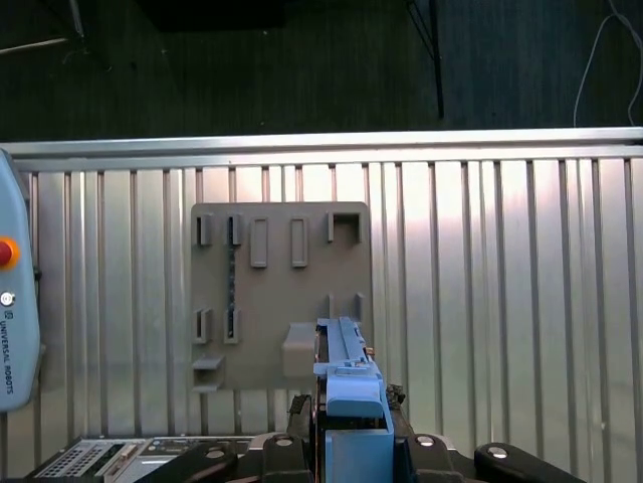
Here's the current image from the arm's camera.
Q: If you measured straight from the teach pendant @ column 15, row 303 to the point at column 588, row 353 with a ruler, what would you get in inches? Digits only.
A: 26
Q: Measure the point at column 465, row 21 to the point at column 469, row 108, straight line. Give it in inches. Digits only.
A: 12
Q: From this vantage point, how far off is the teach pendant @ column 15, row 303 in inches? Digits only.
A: 17
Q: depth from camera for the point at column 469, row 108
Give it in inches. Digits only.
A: 51
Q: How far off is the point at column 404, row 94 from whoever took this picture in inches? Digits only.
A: 51
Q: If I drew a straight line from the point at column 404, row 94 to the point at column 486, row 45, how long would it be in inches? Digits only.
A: 13
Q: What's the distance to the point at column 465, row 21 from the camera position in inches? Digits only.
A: 52
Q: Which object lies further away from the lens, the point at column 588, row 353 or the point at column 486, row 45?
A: point at column 486, row 45
